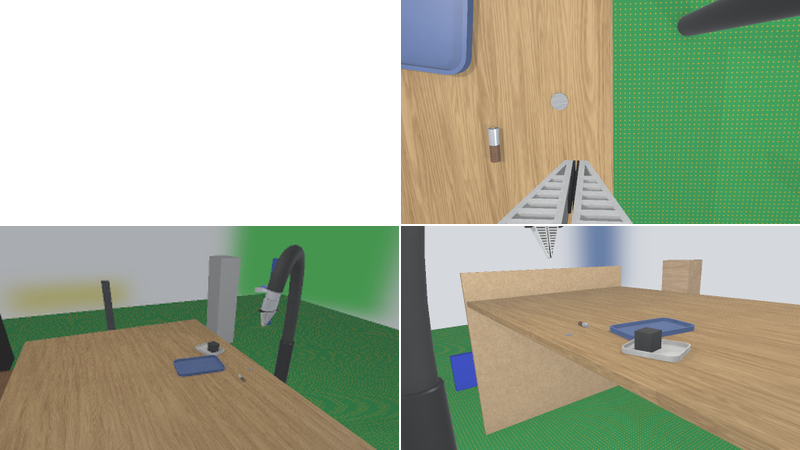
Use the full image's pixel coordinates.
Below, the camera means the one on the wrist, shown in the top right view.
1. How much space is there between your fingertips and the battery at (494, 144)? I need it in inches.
10.5 inches.
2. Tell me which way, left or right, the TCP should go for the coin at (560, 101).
Left.
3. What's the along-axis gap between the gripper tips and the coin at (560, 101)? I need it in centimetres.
22.7 centimetres.
